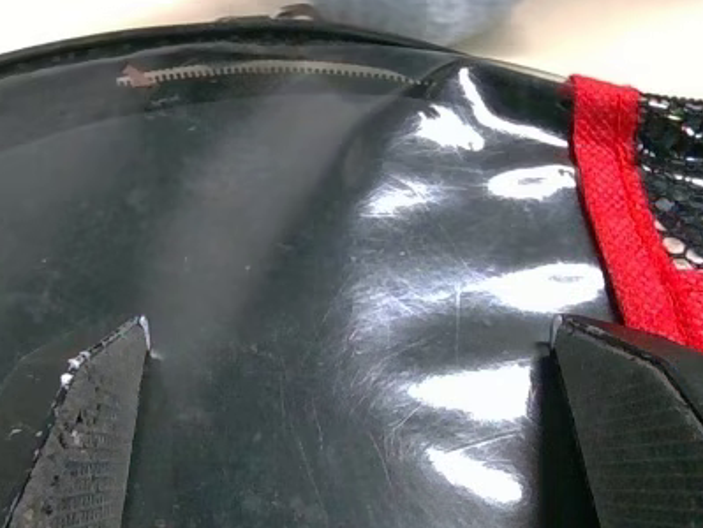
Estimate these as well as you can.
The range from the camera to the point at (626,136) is 13.0 cm.
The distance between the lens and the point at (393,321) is 11.2 cm.
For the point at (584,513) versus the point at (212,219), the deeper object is the point at (212,219).
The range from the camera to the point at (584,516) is 9.4 cm.
